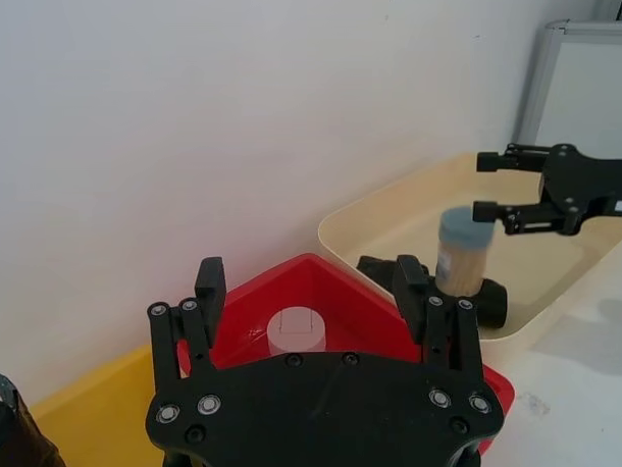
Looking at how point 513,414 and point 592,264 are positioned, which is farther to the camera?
point 592,264

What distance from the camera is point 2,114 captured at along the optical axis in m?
0.258

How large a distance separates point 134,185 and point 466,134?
0.565 meters

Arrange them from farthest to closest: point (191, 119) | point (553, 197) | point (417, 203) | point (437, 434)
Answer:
point (417, 203)
point (191, 119)
point (553, 197)
point (437, 434)

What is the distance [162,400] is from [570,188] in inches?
12.04

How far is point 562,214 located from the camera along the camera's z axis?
0.287 meters

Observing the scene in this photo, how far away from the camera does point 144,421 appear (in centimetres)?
33.4

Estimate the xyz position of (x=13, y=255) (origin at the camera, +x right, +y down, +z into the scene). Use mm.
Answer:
(-220, 16, 291)

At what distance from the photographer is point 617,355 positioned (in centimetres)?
42.4

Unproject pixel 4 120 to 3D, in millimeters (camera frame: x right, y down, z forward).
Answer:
(-202, -74, 259)

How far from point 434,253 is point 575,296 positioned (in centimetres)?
18.6

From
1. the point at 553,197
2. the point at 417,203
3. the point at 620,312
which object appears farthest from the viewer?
the point at 417,203

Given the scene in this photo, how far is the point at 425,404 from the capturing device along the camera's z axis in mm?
105

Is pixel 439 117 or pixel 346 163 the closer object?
pixel 346 163

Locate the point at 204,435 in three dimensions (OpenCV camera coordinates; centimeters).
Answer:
(-2.7, 5.2, 10.1)

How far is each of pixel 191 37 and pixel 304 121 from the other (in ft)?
0.498

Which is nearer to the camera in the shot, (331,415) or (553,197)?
(331,415)

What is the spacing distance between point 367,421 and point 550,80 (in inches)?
33.71

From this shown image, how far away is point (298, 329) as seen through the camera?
341mm

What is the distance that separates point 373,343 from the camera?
1.327 feet

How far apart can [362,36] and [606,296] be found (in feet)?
1.419

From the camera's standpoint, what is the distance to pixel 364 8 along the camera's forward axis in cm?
43.2

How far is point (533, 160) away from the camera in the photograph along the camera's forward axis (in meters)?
0.341
